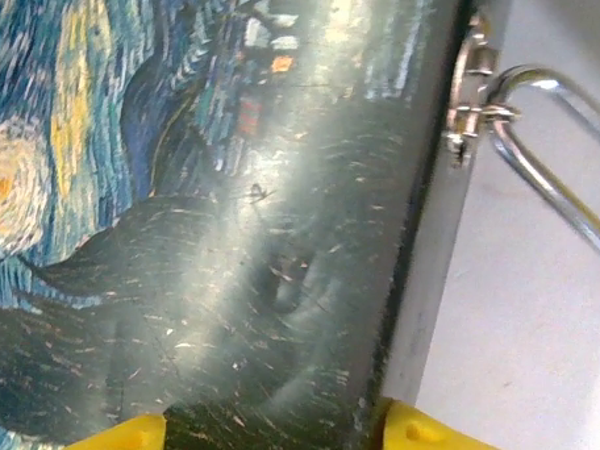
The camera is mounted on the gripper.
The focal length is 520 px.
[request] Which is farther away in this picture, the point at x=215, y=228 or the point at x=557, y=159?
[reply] The point at x=557, y=159
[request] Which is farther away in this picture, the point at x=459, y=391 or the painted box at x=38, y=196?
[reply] The point at x=459, y=391
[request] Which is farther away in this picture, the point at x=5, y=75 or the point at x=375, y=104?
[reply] The point at x=5, y=75
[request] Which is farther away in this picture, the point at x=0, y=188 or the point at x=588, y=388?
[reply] The point at x=588, y=388
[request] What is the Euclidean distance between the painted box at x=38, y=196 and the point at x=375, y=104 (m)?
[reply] Around 0.069 m
